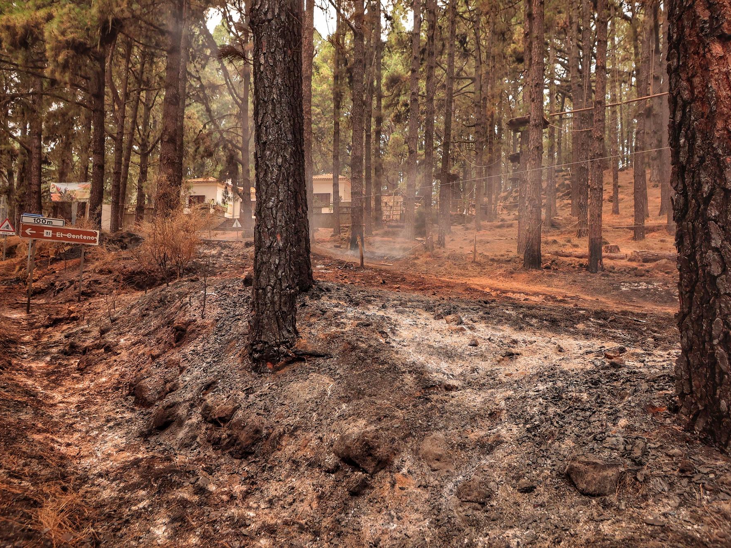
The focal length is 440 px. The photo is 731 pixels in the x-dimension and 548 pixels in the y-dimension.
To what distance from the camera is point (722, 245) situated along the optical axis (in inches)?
97.9

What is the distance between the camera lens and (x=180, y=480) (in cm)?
349

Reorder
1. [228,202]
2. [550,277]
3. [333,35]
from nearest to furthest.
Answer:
[333,35] → [550,277] → [228,202]

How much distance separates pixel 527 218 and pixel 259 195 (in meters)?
9.46

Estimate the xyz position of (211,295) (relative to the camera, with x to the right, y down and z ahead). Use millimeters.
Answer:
(-2400, 342, 6899)

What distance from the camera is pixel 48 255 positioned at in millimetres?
13879

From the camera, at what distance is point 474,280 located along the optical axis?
10.9 meters

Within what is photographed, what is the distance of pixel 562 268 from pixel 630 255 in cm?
232

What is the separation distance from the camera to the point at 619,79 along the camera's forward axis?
25.0m

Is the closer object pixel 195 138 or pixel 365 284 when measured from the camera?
pixel 365 284

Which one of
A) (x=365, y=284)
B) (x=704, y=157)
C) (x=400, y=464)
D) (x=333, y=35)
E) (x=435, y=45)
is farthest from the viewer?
(x=435, y=45)

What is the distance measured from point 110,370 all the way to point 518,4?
23.4 metres

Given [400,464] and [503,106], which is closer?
[400,464]

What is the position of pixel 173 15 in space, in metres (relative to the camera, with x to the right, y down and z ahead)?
(-5.93, -8.00, 13.66)

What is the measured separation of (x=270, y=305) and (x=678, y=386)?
11.9 ft

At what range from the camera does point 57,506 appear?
2850 millimetres

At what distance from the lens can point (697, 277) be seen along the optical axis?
2621 millimetres

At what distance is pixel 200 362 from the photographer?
5.20 m

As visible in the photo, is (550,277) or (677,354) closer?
(677,354)

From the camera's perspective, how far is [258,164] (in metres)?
4.88

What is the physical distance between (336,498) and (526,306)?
4724mm

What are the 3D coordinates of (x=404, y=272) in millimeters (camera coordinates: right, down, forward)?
(1046, -41, 11632)

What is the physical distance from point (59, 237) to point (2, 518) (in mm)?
6947
